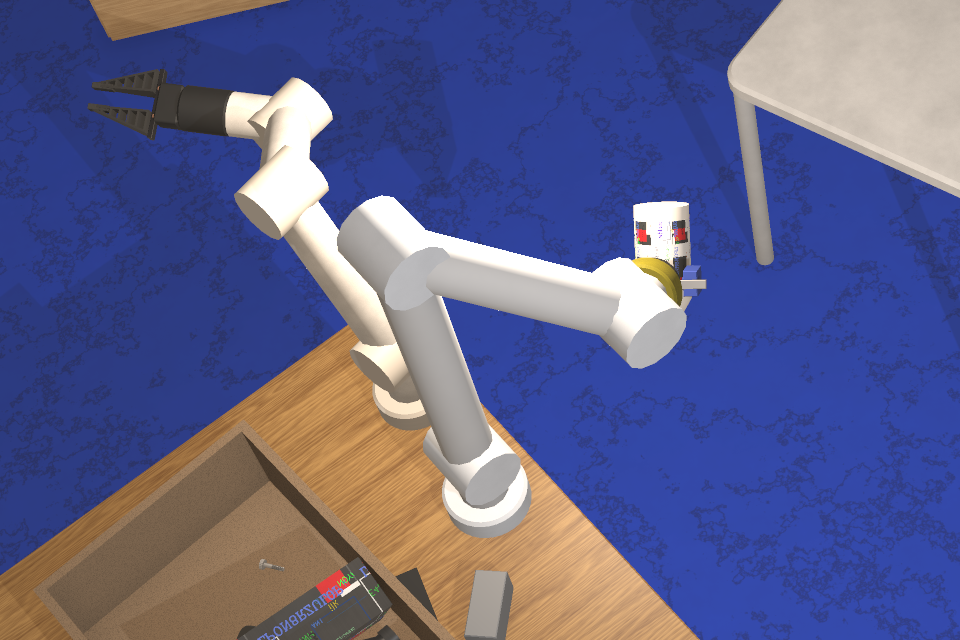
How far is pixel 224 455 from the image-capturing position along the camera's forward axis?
2.327 metres

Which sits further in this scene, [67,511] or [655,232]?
[67,511]

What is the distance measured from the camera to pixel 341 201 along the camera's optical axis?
3.529 m

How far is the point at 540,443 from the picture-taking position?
318.8cm

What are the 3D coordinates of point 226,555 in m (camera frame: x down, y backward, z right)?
(0.273, -2.372, -0.294)

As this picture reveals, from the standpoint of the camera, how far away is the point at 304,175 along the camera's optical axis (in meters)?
2.186

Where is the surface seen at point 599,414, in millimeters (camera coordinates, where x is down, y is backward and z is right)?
(148, -3196, 187)

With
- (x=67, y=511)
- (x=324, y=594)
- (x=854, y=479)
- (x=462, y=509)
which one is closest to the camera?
(x=324, y=594)

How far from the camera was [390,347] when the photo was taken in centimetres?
231.4

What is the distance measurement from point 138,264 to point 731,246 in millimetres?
1024

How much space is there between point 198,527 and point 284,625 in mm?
274

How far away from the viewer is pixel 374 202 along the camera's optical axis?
6.343 ft

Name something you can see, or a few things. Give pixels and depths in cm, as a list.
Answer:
- block (489, 606): 222.7 cm

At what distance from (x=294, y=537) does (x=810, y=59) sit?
1075 mm

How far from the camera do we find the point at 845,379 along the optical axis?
314.6 cm

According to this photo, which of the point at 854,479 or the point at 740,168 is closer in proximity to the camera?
the point at 854,479

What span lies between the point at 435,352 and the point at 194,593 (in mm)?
510

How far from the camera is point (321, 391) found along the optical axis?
247.6 centimetres
